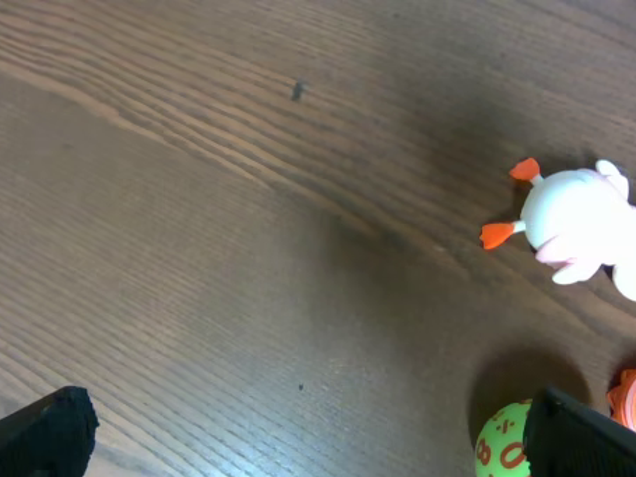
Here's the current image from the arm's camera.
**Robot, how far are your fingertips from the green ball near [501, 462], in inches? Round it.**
6 inches

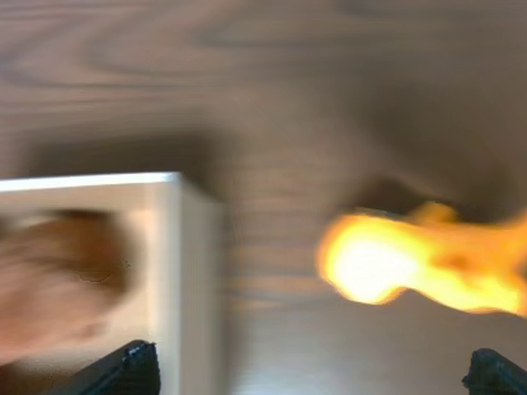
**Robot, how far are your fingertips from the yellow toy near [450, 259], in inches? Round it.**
8 inches

